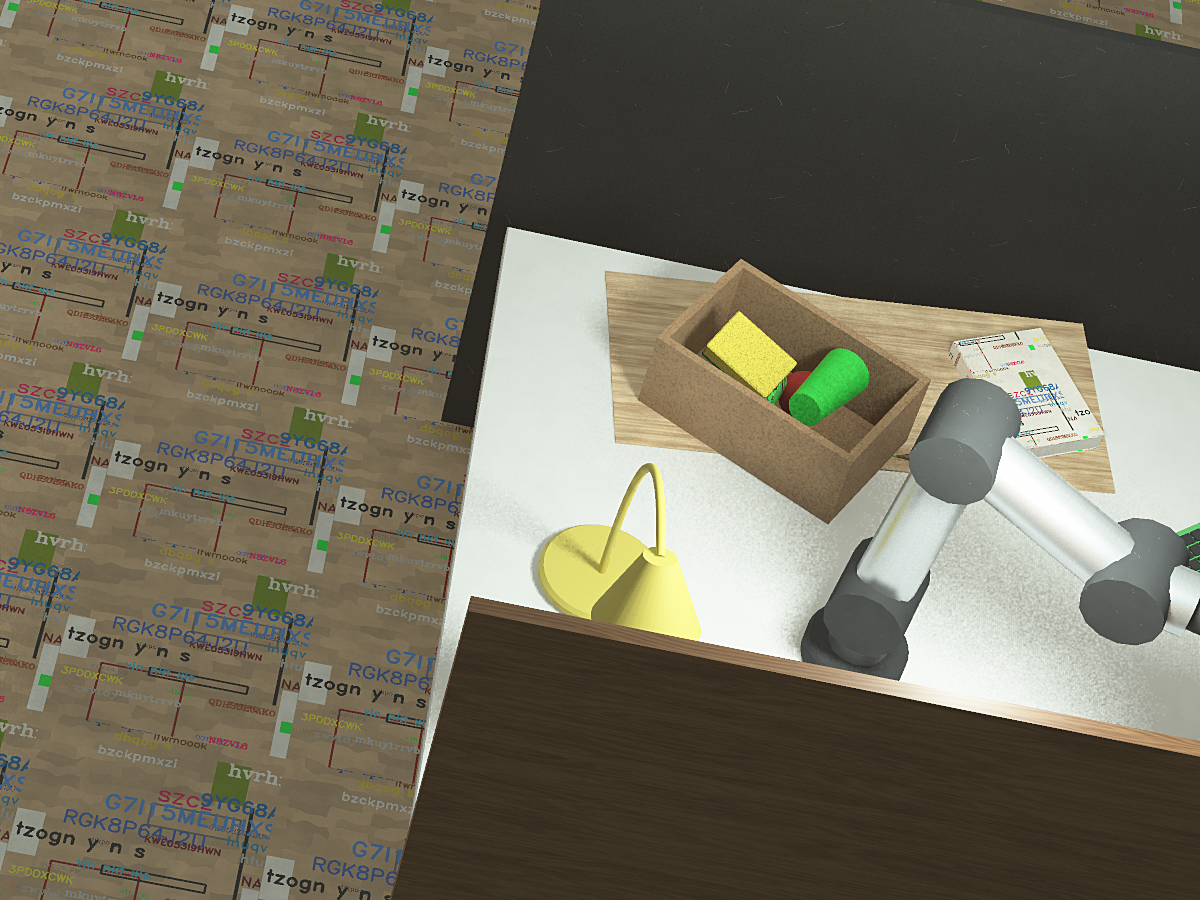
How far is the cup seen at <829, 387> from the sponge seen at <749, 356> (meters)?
0.11
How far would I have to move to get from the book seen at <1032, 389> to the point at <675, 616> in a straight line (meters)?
0.89
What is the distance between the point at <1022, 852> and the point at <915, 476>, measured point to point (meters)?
0.48
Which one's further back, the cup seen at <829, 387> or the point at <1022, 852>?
cup seen at <829, 387>
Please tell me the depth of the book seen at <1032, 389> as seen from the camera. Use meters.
4.30
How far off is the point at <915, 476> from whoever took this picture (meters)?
3.64
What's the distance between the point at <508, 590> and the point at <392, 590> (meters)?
0.98
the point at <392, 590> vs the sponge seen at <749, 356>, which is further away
point at <392, 590>
